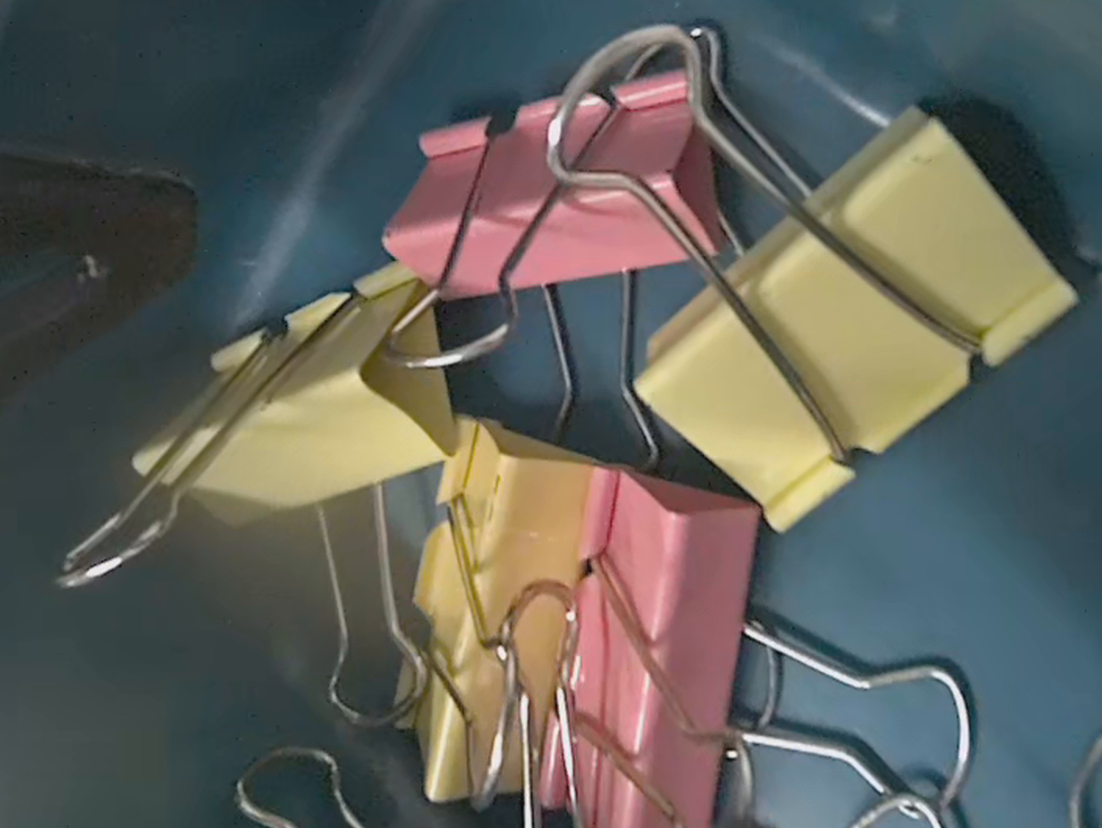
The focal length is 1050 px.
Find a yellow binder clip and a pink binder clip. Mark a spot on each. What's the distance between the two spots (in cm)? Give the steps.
Yellow binder clip: pixel (892, 286), depth ≈ 13.5 cm
Pink binder clip: pixel (664, 586), depth ≈ 14.5 cm
Offset in the image plane ≈ 4.8 cm
Depth offset = 14.5 - 13.5 = 1.0 cm
Distance = √(offset in the image plane² + depth offset²) = √(4.8² + 1.0²) = 4.9 cm
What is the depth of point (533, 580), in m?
0.157
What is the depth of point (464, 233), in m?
0.164
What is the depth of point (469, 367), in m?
0.183
